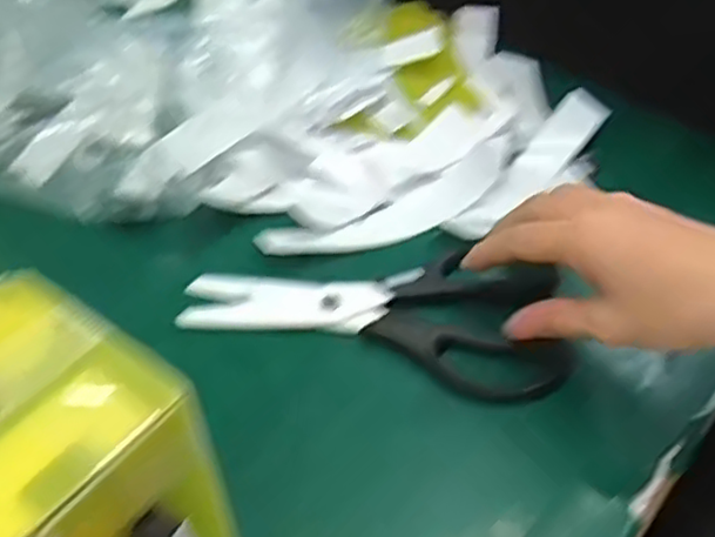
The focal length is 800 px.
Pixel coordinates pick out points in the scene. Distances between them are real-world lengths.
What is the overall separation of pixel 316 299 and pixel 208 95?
0.14m

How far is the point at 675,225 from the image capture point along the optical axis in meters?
0.32

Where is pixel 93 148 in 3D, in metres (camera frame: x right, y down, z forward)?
(-0.155, -0.070, 0.485)

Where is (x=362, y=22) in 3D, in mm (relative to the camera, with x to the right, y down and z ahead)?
(4, -161, 540)

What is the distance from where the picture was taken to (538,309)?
35.2cm

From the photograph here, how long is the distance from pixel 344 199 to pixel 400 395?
132 mm

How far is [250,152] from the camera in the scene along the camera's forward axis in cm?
47.6

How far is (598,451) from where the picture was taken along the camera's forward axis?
0.35 meters

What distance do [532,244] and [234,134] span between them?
0.653 ft

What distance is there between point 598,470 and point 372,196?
0.20 m

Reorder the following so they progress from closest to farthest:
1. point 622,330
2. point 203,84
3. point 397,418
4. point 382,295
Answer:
point 622,330, point 397,418, point 382,295, point 203,84

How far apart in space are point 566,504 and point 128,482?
198 mm

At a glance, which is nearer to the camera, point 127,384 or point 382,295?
point 127,384

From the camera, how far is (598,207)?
337 mm

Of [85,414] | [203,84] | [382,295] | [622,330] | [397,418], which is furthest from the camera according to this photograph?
[203,84]

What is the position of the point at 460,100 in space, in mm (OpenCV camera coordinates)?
(63, -101, 487)

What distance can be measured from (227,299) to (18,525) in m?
0.23

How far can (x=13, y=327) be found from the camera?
218 mm

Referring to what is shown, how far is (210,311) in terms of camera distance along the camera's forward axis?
15.88 inches

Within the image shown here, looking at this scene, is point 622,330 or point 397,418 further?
point 397,418

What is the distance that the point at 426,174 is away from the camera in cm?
46.9

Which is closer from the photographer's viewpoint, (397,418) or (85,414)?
(85,414)

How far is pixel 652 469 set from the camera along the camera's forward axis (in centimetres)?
34.4
